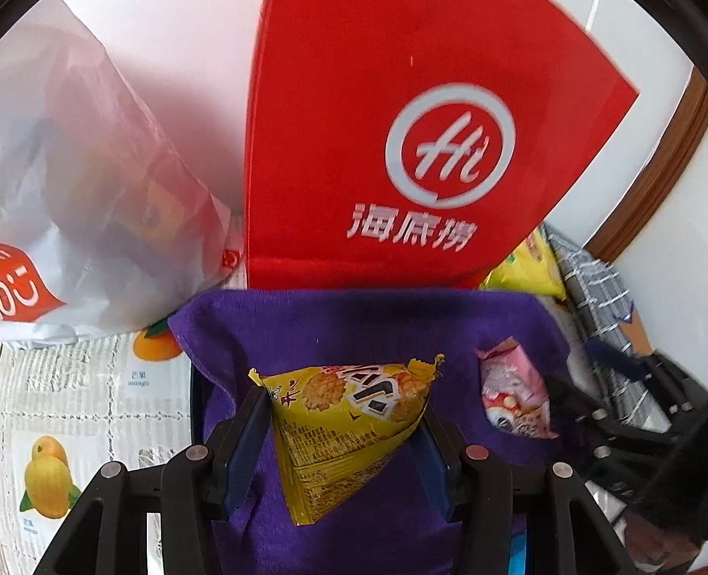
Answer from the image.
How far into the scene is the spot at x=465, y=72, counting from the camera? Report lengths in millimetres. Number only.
115
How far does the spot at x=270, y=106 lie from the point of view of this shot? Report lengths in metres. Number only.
0.118
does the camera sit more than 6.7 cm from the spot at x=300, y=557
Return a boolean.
True
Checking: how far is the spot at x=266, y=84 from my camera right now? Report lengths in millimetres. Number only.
108
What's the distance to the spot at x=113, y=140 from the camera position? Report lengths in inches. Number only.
4.0
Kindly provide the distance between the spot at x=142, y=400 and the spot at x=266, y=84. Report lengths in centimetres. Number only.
20.4
